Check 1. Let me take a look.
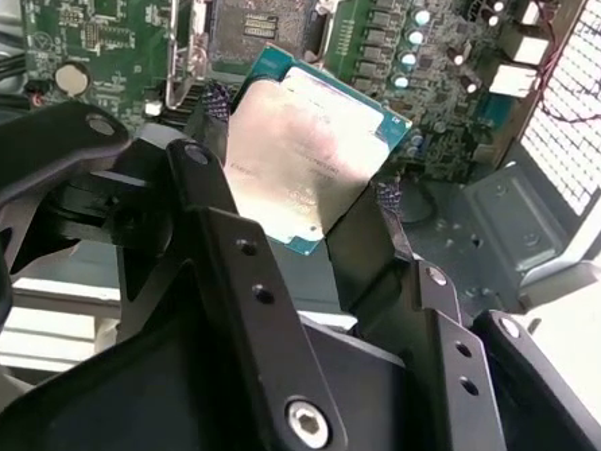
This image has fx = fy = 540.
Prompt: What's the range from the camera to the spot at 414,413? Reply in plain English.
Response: In camera coordinates, the spot at 414,413 has a depth of 3 inches.

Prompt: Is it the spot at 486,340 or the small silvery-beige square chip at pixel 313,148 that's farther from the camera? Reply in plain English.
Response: Checking the spot at 486,340 against the small silvery-beige square chip at pixel 313,148, the farther from the camera turns out to be the small silvery-beige square chip at pixel 313,148.

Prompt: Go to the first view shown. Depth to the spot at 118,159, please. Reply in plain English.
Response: Seen from the camera, the spot at 118,159 lies at a depth of 4 inches.

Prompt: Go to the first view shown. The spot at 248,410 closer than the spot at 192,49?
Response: yes

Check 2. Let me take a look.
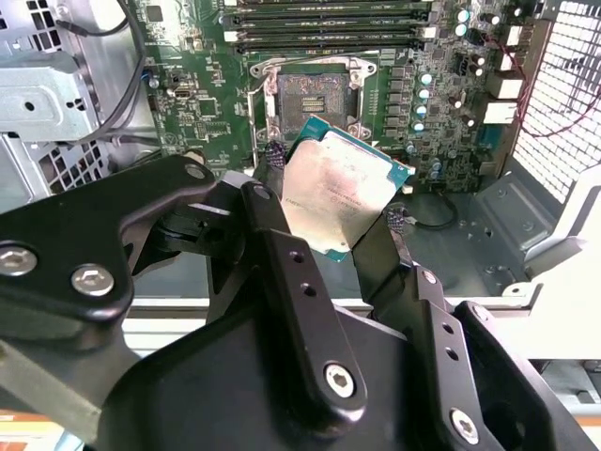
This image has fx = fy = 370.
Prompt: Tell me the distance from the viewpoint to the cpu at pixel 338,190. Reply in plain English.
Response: The cpu at pixel 338,190 appears at a camera distance of 6 inches.

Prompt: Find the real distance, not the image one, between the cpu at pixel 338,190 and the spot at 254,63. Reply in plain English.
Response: The cpu at pixel 338,190 and the spot at 254,63 are 8 inches apart.

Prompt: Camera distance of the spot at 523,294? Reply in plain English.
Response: By my estimate, the spot at 523,294 is 10 inches from the camera.

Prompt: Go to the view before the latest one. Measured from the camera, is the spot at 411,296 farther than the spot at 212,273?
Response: yes

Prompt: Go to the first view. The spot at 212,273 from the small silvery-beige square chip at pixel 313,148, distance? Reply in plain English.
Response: The segment joining the spot at 212,273 and the small silvery-beige square chip at pixel 313,148 has a length of 3 inches.

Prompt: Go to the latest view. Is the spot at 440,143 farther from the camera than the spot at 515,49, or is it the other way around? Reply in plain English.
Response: As for the spot at 440,143 and the spot at 515,49, the farther away is the spot at 440,143.

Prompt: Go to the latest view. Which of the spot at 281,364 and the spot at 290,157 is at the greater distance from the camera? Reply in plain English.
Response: Seen from the camera, of the spot at 281,364 and the spot at 290,157 the further one is the spot at 290,157.

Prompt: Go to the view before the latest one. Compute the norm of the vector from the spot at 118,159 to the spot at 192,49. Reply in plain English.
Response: The spot at 118,159 and the spot at 192,49 sit about 9 inches from each other.

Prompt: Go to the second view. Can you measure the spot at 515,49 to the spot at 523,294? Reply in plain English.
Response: distance from the spot at 515,49 to the spot at 523,294 is roughly 7 inches

